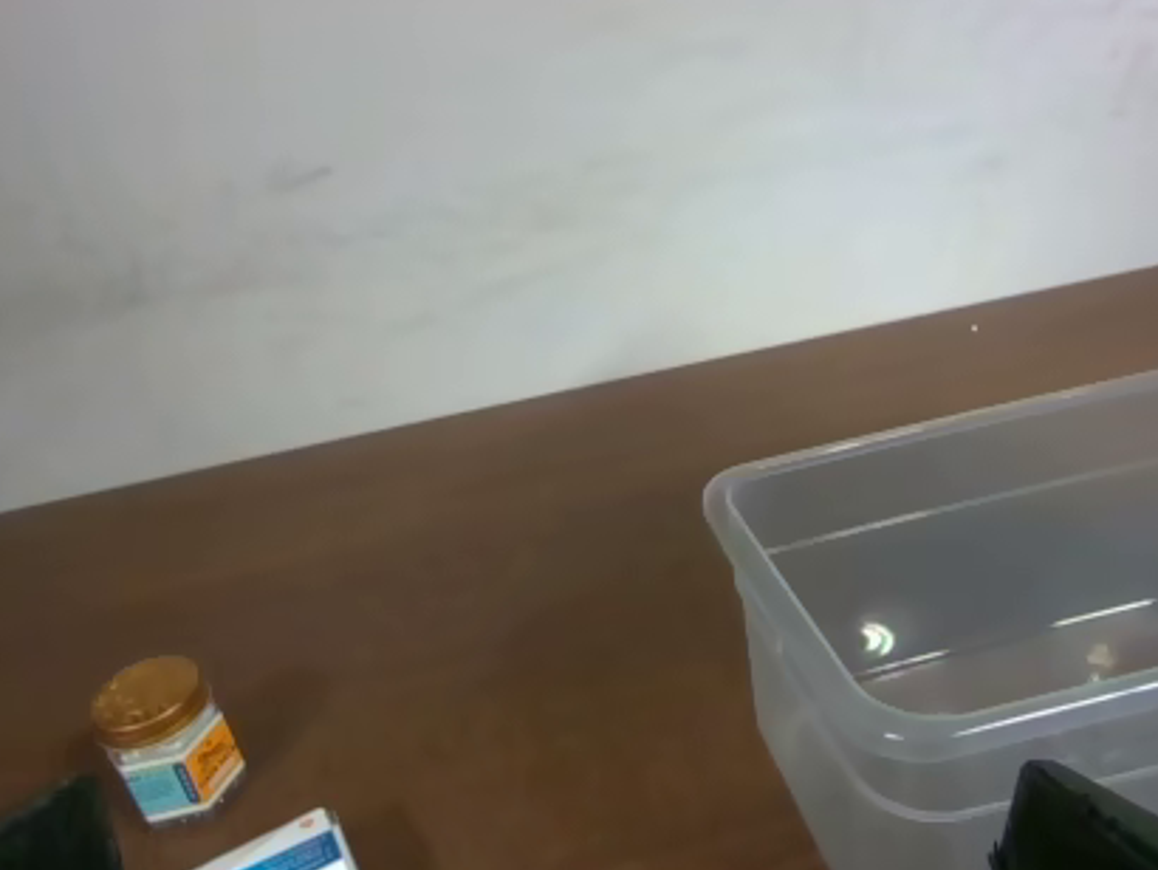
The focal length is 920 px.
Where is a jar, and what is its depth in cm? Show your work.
Pixel: (159, 724)
Edge pixels: (128, 667), (204, 812)
Span in the image = sqrt((204 - 128)^2 + (812 - 667)^2) = 164 px
Actual span ≈ 5.9 cm
Distance = focal length * actual span / span in the image = 920 * 5.9 / 164 = 33.1 cm
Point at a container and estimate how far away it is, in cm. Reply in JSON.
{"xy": [1094, 577], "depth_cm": 34.5}
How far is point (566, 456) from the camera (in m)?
0.54
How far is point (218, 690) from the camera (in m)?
0.40
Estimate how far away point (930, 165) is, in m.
0.61
